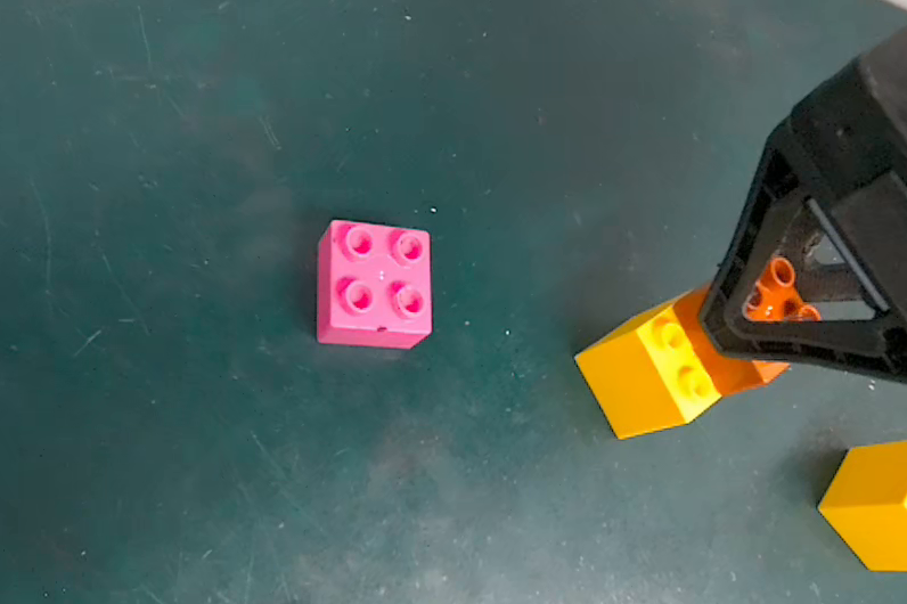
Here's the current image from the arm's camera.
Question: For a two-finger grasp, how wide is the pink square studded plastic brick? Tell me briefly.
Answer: Around 1.3 inches across.

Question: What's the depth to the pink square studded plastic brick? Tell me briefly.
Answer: About 9.0 inches.

